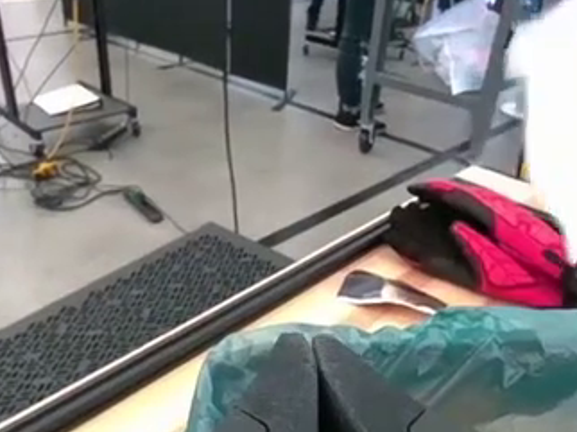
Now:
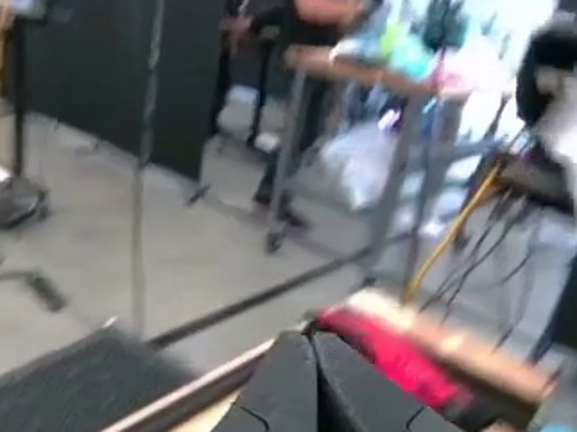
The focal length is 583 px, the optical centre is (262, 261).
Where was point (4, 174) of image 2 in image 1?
[93, 96]
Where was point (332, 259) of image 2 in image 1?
[432, 153]
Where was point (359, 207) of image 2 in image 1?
[459, 93]
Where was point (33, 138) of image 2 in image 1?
[116, 59]
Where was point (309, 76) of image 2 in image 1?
out of view
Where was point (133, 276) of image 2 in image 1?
[226, 186]
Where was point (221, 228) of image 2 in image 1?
[311, 133]
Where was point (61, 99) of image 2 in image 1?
[140, 15]
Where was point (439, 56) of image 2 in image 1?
out of view
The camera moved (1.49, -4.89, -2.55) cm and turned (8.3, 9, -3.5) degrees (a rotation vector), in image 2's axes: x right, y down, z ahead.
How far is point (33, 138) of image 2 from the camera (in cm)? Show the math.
In image 1: (116, 59)
Lens distortion: small
With the camera's turn undone = (116, 59) rotated by (-8.3, -9, 3.5) degrees = (33, 131)
Parallax in y = 131 - 138 = -7 px, too small to triangulate
Depth ≈ 392.8 cm
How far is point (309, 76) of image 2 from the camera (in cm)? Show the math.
In image 1: out of view, so can't triangulate
Depth ≈ 258.3 cm
